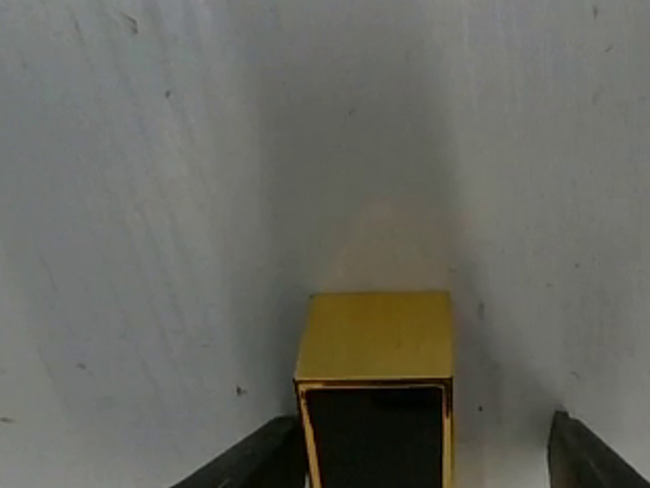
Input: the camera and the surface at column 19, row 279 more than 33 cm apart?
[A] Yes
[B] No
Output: [B] No
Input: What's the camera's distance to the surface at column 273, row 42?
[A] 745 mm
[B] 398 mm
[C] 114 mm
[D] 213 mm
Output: [C] 114 mm
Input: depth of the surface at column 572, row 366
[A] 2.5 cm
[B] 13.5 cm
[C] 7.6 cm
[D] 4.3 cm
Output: [B] 13.5 cm
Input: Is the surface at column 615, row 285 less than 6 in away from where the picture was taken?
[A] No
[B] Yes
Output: [B] Yes
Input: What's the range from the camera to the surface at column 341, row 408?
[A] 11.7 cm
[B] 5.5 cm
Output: [A] 11.7 cm
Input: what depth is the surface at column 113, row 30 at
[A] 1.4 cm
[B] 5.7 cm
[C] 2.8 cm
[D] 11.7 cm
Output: [D] 11.7 cm
